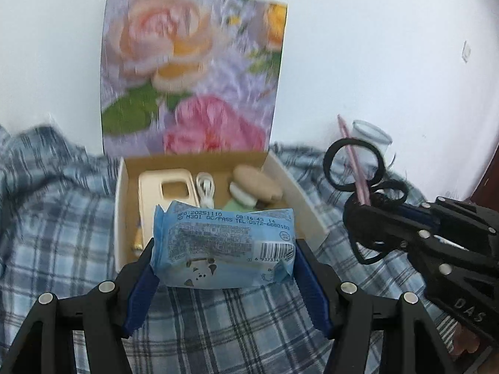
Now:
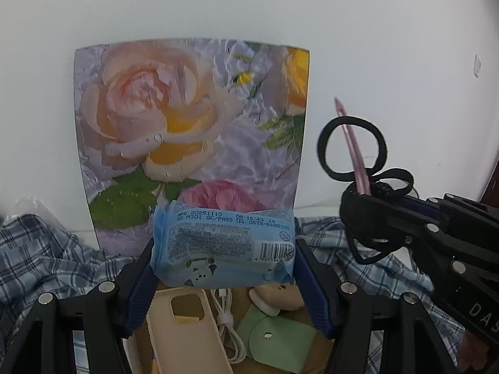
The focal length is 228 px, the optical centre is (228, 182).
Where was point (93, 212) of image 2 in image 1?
[103, 119]
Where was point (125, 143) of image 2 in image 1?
[139, 62]
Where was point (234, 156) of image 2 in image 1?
[223, 76]
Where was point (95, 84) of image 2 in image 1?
[121, 19]
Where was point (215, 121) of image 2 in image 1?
[210, 49]
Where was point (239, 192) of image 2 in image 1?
[226, 106]
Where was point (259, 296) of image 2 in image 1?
[238, 186]
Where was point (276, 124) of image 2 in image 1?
[258, 55]
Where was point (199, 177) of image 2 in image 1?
[194, 89]
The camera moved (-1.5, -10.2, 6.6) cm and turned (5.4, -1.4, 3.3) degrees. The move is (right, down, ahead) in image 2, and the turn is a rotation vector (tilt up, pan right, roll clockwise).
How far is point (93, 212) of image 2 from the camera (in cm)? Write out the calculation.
Same point in image 1: (103, 119)
Lens distortion: too large to triangulate
Depth by eye ≈ 27.2 cm
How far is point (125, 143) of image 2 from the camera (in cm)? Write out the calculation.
Same point in image 1: (139, 62)
Lens distortion: too large to triangulate
Depth by eye ≈ 24.9 cm
